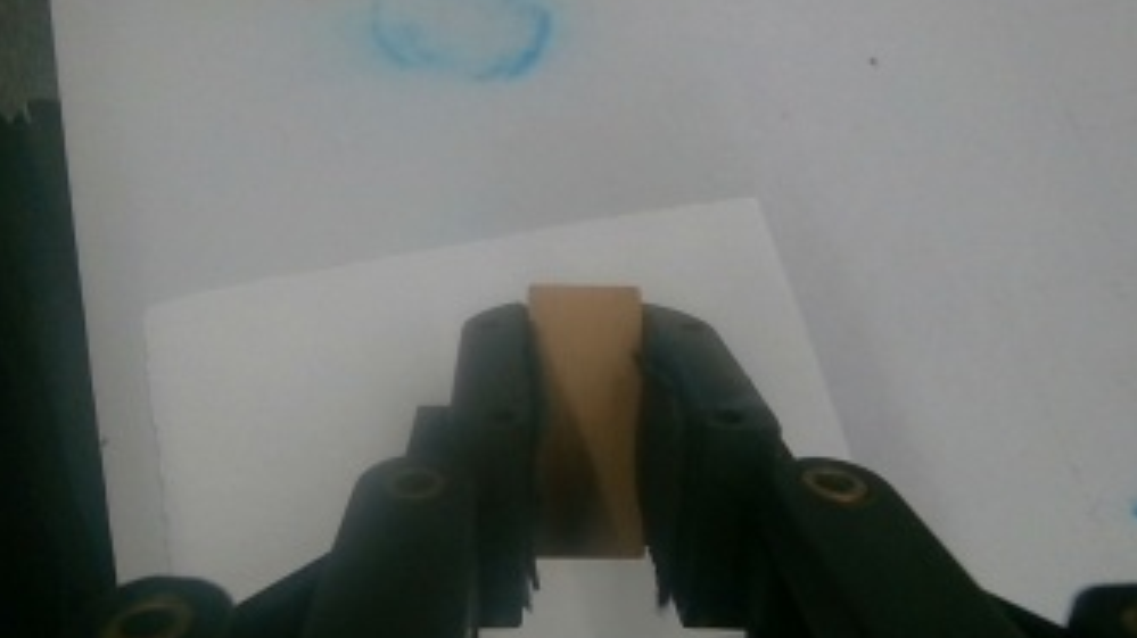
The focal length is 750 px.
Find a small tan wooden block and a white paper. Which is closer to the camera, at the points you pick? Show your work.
Small tan wooden block: at (585, 319), depth ≈ 10.0 cm
White paper: at (298, 359), depth ≈ 17.0 cm
Comparison: 10.0 < 17.0
Answer: small tan wooden block
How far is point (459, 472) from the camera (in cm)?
7.4
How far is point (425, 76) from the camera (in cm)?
19.6
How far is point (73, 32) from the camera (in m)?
0.193
